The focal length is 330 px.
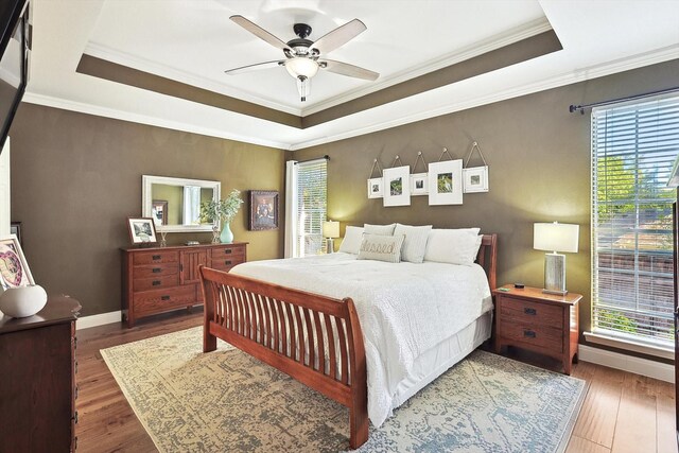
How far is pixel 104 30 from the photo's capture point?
9.17 ft

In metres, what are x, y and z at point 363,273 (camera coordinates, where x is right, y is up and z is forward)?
(0.20, -0.39, 2.81)

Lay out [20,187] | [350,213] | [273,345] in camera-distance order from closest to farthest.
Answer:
[273,345], [20,187], [350,213]

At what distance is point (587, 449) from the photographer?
1.87 m

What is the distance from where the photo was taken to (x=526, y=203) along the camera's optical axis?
3371 mm

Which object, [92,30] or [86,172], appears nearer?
[92,30]

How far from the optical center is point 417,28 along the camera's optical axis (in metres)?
2.79

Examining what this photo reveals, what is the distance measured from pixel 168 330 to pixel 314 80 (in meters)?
3.34

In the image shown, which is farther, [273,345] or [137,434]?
[273,345]

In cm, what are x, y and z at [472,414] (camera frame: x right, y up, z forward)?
(87, -123, 217)

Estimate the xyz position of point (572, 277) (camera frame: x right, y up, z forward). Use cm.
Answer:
(217, -47, 310)

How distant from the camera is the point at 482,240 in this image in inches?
139

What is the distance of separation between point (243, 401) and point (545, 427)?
1.96m

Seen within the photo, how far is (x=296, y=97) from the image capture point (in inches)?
173

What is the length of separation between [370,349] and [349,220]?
10.8 feet

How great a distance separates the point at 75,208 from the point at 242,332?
2.74m

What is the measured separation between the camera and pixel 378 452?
1826mm

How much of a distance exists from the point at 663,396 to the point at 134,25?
4.98m

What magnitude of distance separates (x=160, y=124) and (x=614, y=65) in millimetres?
5022

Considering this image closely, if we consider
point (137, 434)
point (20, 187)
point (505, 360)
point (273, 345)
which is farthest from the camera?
point (20, 187)

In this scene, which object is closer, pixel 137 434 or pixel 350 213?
pixel 137 434

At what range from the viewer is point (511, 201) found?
11.4ft

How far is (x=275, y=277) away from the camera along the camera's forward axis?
8.93 ft
